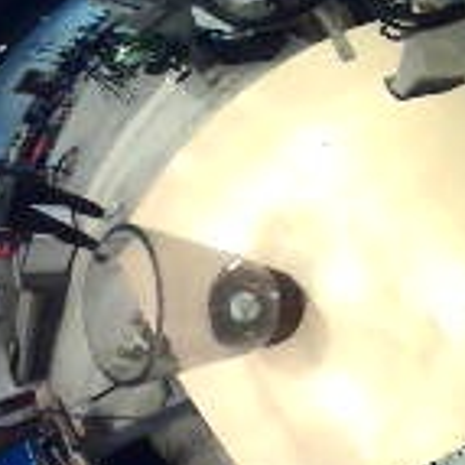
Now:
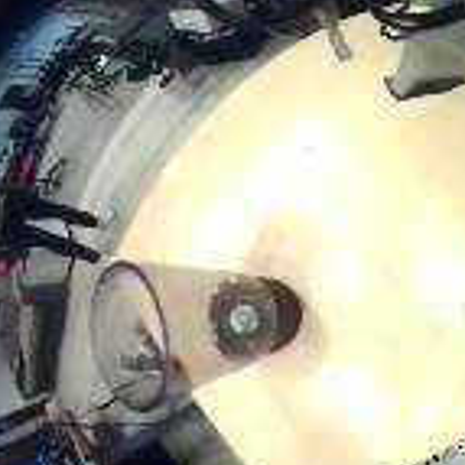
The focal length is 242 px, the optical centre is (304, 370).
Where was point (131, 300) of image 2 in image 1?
[130, 278]
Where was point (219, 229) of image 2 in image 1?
[224, 220]
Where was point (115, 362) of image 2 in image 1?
[107, 340]
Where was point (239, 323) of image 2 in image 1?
[239, 310]
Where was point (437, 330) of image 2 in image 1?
[440, 332]
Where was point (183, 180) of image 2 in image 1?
[192, 171]
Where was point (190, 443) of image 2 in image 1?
[179, 442]
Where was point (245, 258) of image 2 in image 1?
[249, 250]
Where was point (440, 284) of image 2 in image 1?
[445, 286]
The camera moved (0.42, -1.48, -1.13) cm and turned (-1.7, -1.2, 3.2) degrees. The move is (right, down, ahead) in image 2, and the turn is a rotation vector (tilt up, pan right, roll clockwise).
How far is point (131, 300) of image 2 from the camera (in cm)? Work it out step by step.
In image 1: (130, 278)
Lens distortion: too large to triangulate
Depth by eye ≈ 20.5 cm
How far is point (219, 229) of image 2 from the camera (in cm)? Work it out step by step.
In image 1: (224, 220)
Lens distortion: too large to triangulate
Depth by eye ≈ 37.5 cm
